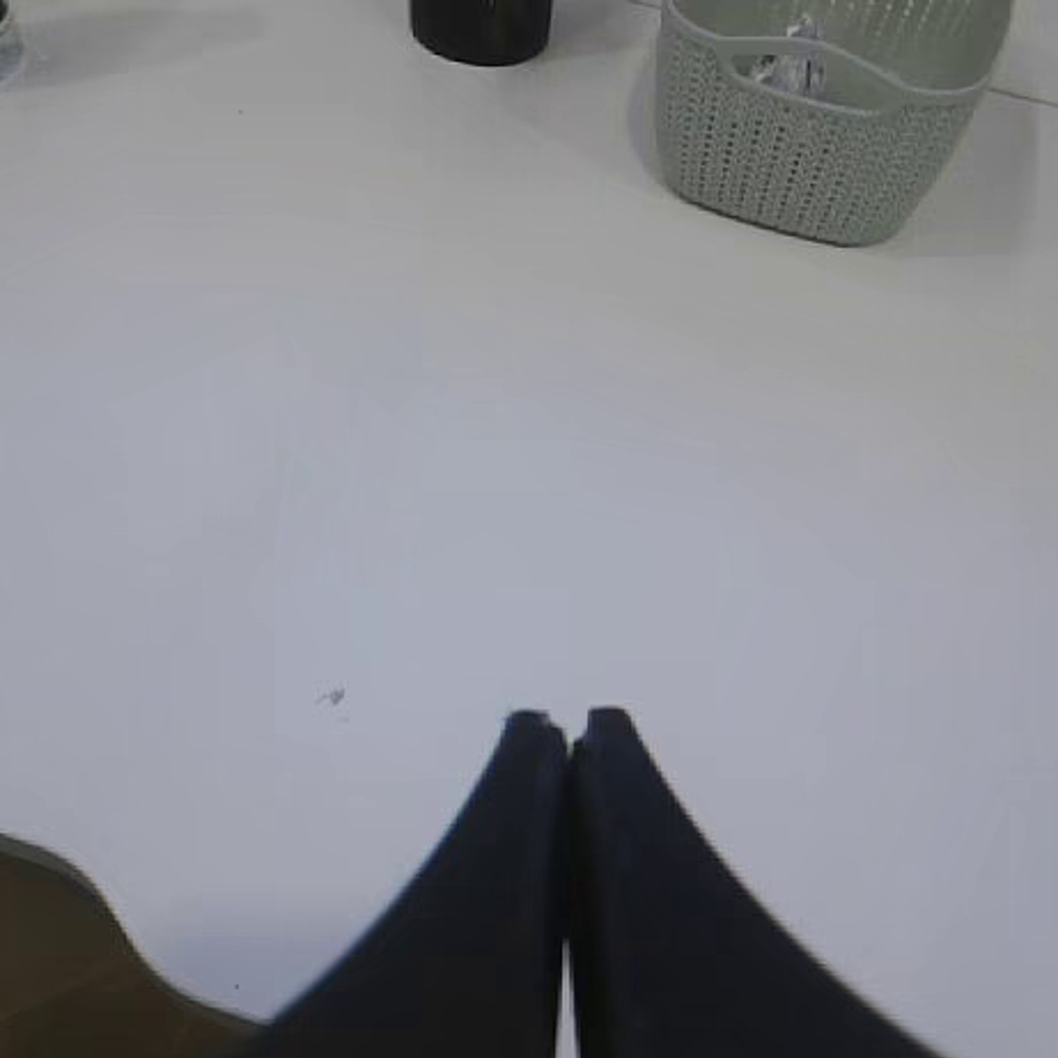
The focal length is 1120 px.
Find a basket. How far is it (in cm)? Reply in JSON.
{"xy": [836, 166], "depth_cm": 50.0}
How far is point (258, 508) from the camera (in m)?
0.408
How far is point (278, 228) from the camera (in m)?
0.509
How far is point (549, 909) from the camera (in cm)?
8.3
